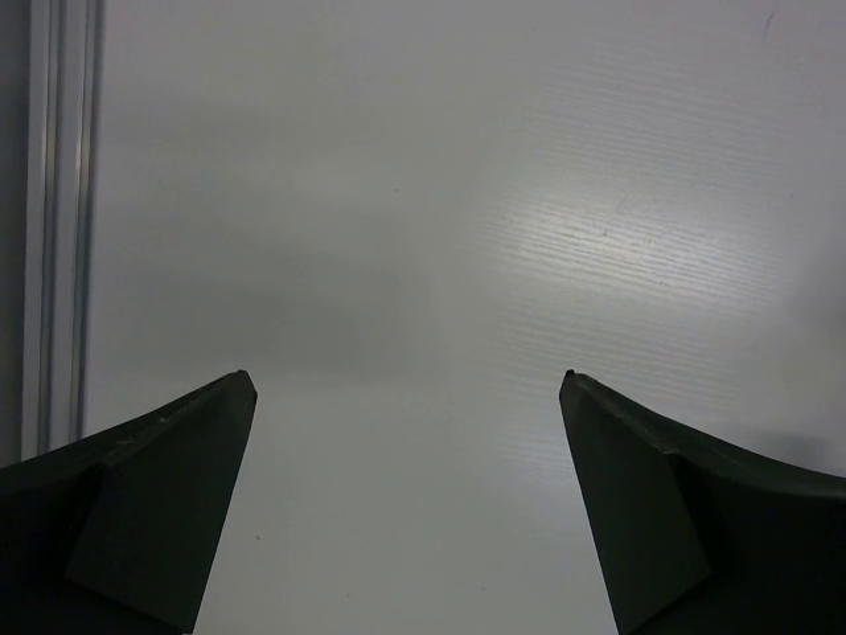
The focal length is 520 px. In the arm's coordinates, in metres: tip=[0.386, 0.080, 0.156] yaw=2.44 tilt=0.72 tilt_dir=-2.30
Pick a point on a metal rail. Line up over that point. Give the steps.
Metal rail: pixel (53, 225)
Spot straight below the gripper: (409, 312)
Error right in the picture ≈ -0.196 m
Error up in the picture ≈ 0.052 m
Picture right, in the arm's axes = (cos(yaw), sin(yaw)) = (cos(2.44), sin(2.44)) = (-0.764, 0.645)
Picture up, in the arm's axes = (-sin(yaw), cos(yaw)) = (-0.645, -0.764)
Move = error right × picture right + error up × picture up = -0.196 × (-0.764, 0.645) + 0.052 × (-0.645, -0.764) = (0.116, -0.166) m
Target = tip + move = (0.386, 0.080) + (0.116, -0.166) = (0.502, -0.086) m
Distance to move = √(0.116² + (-0.166)²) = 0.203 m
Lined up before the move (within 0.02 m)? 0.203 ≥ 0.02, so no
